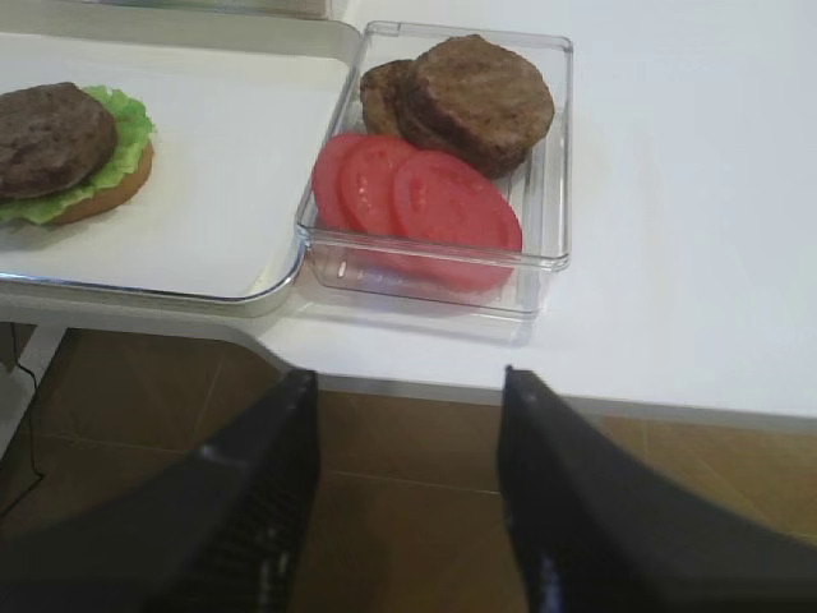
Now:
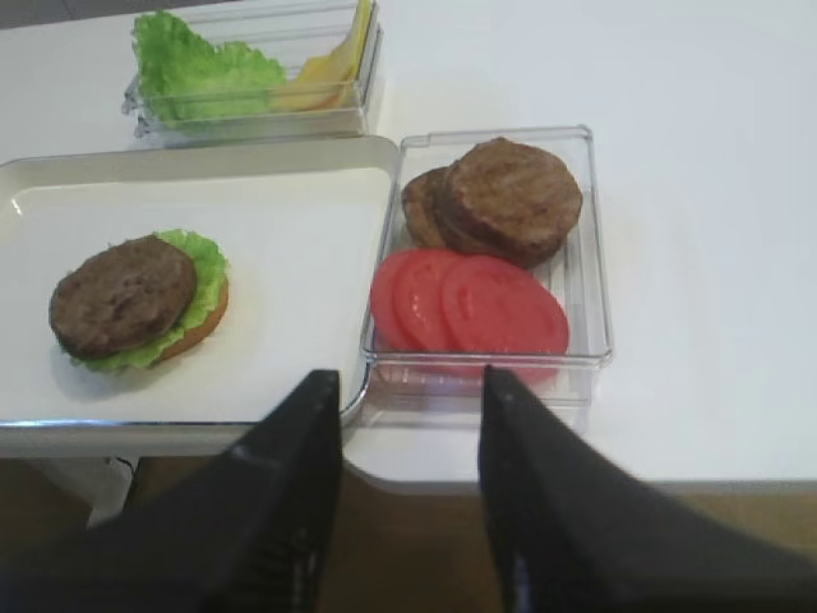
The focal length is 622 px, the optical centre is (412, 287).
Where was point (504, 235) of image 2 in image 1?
[468, 132]
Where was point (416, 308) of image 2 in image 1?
[363, 191]
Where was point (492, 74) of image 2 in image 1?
out of view
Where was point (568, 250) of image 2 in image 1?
[531, 165]
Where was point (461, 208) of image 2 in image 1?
[425, 97]
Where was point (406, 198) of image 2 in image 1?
[366, 84]
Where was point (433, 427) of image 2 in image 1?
[365, 324]
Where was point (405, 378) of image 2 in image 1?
[341, 272]
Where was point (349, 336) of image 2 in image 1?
[284, 224]
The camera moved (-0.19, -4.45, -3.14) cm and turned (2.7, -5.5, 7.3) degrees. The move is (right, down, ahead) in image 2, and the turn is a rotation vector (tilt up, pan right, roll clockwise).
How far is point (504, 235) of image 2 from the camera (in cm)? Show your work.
In image 1: (468, 132)
Lens distortion: small
With the camera's turn undone = (468, 132) rotated by (-2.7, 5.5, -7.3) degrees = (509, 151)
Disparity in y = 151 - 235 = -84 px
Pixels from centre = 151 - 287 = -136 px
Depth = (focal length · move down - pixels from centre · move ahead) / disparity = (622 · (-4.45) - (-136) · (-3.14)) / (-84) = (-2767.9 - 427.04) / (-84) = -3194.94 / (-84) = 38.0 cm
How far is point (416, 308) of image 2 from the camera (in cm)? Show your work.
In image 1: (363, 191)
Lens distortion: small
With the camera's turn undone = (363, 191) rotated by (-2.7, 5.5, -7.3) degrees = (413, 224)
Disparity in y = 224 - 308 = -84 px
Pixels from centre = 224 - 287 = -63 px
Depth = (focal length · move down - pixels from centre · move ahead) / disparity = (622 · (-4.45) - (-63) · (-3.14)) / (-84) = (-2767.9 - 197.82) / (-84) = -2965.72 / (-84) = 35.3 cm
